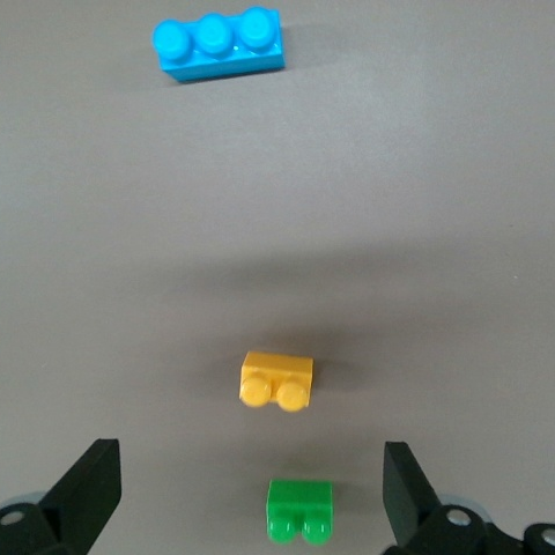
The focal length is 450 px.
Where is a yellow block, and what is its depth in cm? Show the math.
Position in the image: (276, 379)
Edges: (241, 377), (311, 385)
Apparent span = sqrt((311 - 241)^2 + (385 - 377)^2) = 70 px
Physical span ≈ 6.2 cm
Depth = focal length * physical span / apparent span = 450 * 6.2 / 70 = 39.9 cm
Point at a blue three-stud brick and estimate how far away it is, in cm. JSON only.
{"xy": [219, 44], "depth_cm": 32.8}
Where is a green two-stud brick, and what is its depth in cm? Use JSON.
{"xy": [301, 511], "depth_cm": 42.1}
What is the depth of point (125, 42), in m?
0.377
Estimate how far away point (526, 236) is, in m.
0.390
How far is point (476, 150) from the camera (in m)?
0.377
